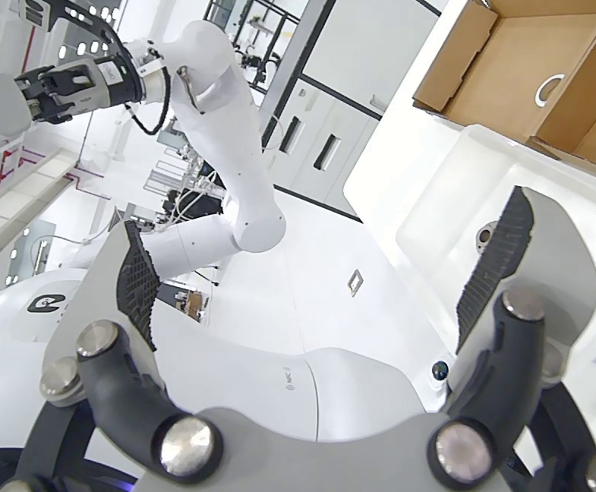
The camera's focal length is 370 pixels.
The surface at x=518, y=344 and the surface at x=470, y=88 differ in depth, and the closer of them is the surface at x=518, y=344.
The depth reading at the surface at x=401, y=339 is 1.735 m.
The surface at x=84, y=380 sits 0.076 m from the camera.
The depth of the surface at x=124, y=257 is 0.105 m.
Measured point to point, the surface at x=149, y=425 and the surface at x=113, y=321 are 0.028 m apart.
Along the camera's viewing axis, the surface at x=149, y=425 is 0.066 m out.
